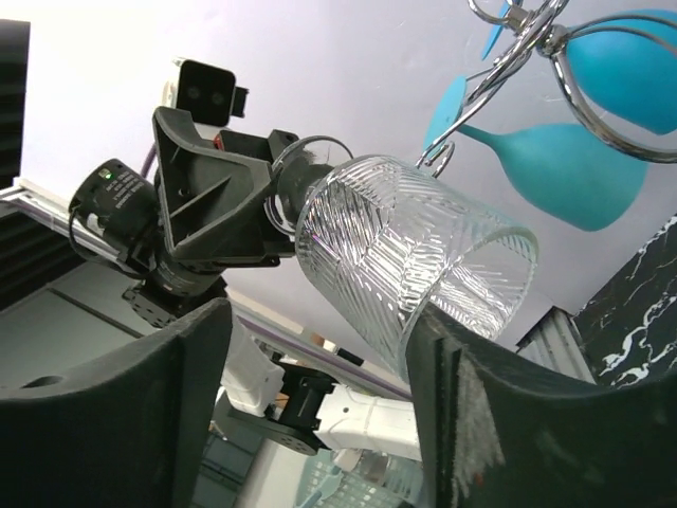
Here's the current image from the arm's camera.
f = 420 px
the spot at pixel x=337, y=383 depth from viewpoint = 515 mm.
proximity winner the spot at pixel x=30, y=318 vs the spot at pixel x=623, y=113 = The spot at pixel x=623, y=113.
depth offset the spot at pixel x=647, y=273 relative to the spot at pixel x=154, y=129 = 265 mm.
depth at the spot at pixel x=59, y=158 = 732 mm.
estimated depth of the spot at pixel x=485, y=230 = 140 mm.
